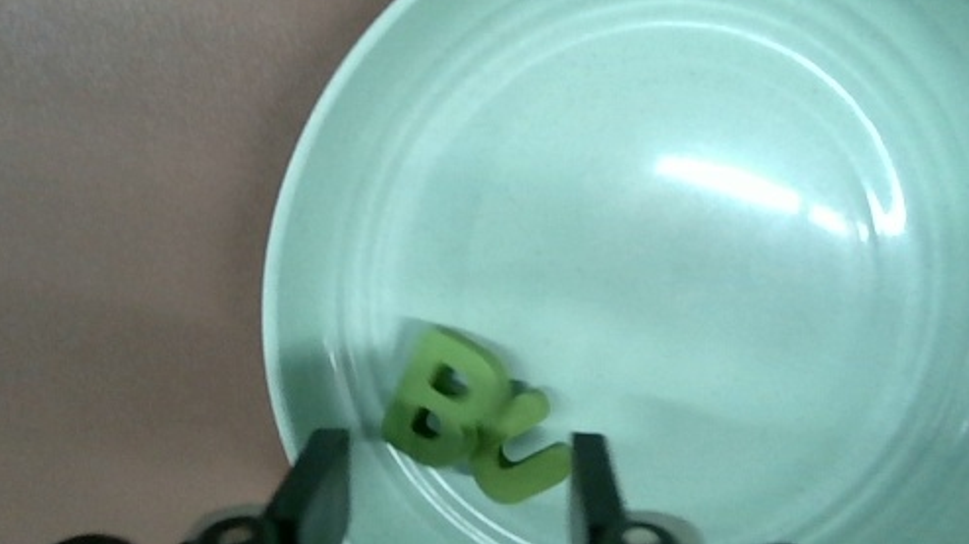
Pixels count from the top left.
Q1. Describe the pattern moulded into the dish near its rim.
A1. Concentric circular ridges

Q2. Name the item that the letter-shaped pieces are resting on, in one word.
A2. Plate

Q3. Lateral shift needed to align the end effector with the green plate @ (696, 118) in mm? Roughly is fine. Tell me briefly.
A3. Roughly 59 millimeters right for the green plate @ (696, 118).

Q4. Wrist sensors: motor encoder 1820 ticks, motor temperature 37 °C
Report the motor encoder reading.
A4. The motor encoder reads 1820 ticks.

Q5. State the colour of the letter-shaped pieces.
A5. The letter-shaped pieces are green.

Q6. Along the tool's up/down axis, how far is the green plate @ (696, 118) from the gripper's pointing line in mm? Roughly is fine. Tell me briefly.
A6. Shift 82 millimeters up to line up.

